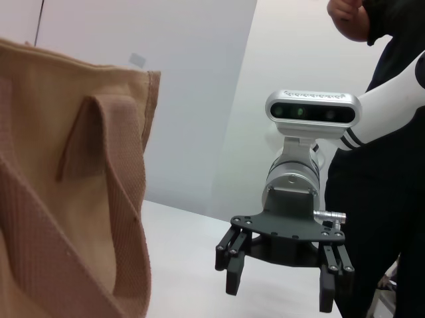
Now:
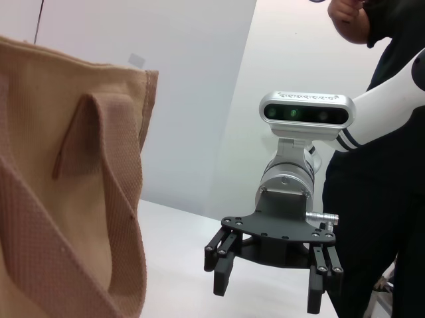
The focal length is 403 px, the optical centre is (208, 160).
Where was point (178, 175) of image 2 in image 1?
[182, 175]
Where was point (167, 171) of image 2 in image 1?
[170, 171]
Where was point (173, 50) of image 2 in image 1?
[175, 49]
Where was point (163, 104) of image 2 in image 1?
[165, 104]
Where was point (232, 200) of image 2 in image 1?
[234, 200]
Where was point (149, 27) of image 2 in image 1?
[150, 26]
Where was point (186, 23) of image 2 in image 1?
[188, 22]
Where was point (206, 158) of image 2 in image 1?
[210, 157]
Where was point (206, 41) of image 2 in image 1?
[208, 39]
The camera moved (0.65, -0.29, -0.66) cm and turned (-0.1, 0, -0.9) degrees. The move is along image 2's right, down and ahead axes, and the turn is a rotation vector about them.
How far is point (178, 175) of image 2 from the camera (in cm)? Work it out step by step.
Match in image 1: (182, 175)
Lens distortion: small
Corrected for the turn = (182, 175) rotated by (0.1, 0, 0.9) degrees = (182, 174)
Shift in x = 182 - 178 = 4 px, too small to triangulate
Estimated depth ~ 81.0 cm
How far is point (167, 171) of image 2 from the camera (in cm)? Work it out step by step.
Match in image 1: (170, 171)
Lens distortion: small
Corrected for the turn = (170, 171) rotated by (0.1, 0, 0.9) degrees = (170, 170)
Shift in x = 170 - 167 = 3 px, too small to triangulate
Estimated depth ~ 80.6 cm
